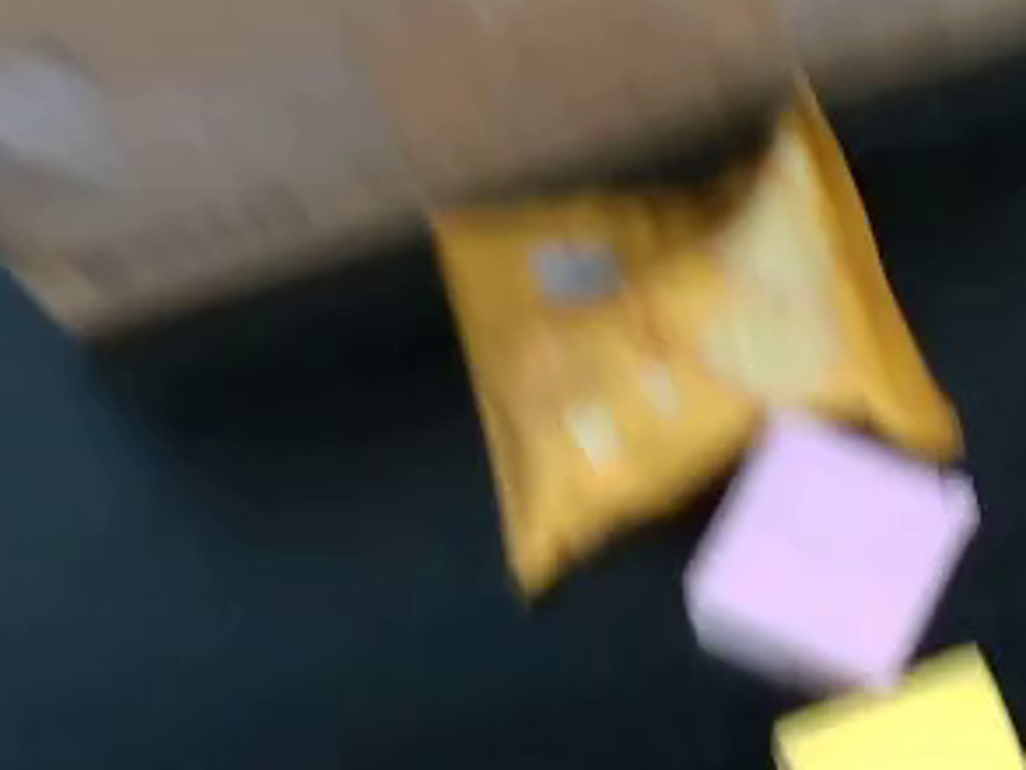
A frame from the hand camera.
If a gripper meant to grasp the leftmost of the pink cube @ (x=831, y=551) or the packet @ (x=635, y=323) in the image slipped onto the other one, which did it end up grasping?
the pink cube
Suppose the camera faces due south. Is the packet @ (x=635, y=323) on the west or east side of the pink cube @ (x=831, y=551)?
east
